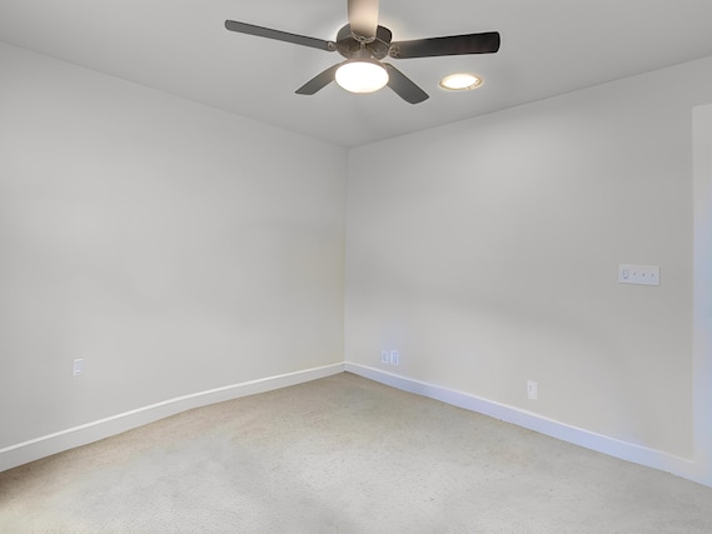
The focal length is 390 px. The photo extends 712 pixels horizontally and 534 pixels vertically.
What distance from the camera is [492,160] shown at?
3.20m

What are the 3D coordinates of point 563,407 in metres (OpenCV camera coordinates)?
(1.49, 1.01, 2.78)

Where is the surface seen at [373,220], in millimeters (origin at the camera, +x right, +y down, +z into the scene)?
(191, -488, 4164)

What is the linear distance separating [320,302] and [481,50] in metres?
2.99

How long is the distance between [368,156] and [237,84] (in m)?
1.68

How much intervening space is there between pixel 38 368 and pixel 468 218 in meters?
3.24

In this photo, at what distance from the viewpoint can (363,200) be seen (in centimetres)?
427

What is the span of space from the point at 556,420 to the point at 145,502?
264 cm

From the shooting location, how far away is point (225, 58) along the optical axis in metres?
2.48

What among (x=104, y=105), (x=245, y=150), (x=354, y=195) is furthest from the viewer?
(x=354, y=195)

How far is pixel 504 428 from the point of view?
294 centimetres

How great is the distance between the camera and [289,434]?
9.31 feet

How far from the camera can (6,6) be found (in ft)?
6.73

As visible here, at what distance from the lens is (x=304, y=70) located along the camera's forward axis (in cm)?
259

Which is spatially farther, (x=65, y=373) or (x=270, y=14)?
(x=65, y=373)

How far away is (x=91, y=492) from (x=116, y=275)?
4.51ft

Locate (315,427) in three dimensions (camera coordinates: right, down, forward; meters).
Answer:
(-0.29, 1.20, 2.97)

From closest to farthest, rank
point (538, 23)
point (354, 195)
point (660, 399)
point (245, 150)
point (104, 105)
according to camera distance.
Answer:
point (538, 23), point (660, 399), point (104, 105), point (245, 150), point (354, 195)

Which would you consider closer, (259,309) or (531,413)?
(531,413)

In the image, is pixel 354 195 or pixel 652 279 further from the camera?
pixel 354 195

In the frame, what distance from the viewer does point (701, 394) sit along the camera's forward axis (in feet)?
7.28

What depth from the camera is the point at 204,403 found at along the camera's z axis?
335 cm

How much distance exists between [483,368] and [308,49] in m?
2.67
